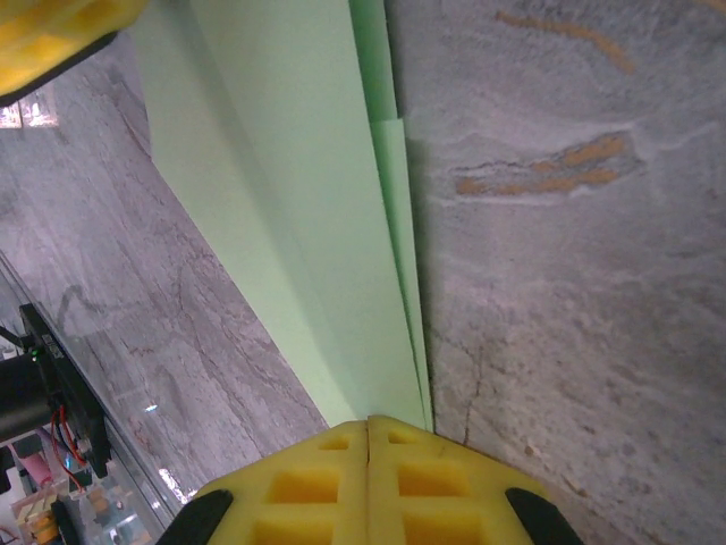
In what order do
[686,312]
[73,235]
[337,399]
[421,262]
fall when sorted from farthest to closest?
[73,235] > [337,399] > [421,262] > [686,312]

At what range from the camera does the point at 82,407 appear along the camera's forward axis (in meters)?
0.32

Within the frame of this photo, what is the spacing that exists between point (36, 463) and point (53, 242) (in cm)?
63.6

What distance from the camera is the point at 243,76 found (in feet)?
0.32

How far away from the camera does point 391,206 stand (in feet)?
0.25

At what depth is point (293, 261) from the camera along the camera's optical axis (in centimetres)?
10.2

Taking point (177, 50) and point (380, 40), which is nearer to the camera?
point (380, 40)

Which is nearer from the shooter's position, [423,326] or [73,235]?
[423,326]

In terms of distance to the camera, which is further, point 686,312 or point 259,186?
point 259,186

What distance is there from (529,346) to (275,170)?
0.07 meters

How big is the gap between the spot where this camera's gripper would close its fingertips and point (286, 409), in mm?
35

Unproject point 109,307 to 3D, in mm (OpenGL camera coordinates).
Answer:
(-130, -17, -224)

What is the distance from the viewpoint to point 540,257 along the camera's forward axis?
6.0 centimetres

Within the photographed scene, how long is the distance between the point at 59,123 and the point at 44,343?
0.812 feet

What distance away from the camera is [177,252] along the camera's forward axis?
14.6cm

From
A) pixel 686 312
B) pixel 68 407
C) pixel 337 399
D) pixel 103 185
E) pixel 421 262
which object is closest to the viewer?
pixel 686 312

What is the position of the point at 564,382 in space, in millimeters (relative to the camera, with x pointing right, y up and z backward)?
(28, -15, -62)

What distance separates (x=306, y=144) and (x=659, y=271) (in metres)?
0.06

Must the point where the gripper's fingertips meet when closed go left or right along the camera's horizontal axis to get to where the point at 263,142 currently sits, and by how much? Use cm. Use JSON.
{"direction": "left", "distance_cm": 2.4}

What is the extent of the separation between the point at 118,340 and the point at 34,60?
175 mm

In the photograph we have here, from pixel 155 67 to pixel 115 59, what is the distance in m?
0.03

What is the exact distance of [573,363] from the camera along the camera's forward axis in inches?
2.39

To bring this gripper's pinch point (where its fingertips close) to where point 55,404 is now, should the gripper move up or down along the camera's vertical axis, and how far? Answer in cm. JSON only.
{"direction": "down", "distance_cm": 7.1}

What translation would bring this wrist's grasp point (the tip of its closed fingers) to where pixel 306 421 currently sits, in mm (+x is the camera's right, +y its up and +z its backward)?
(-16, -3, -22)

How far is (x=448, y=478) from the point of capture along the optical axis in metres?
0.07

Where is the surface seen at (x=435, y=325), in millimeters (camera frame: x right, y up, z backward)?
(12, -9, -76)

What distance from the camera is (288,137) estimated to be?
92 mm
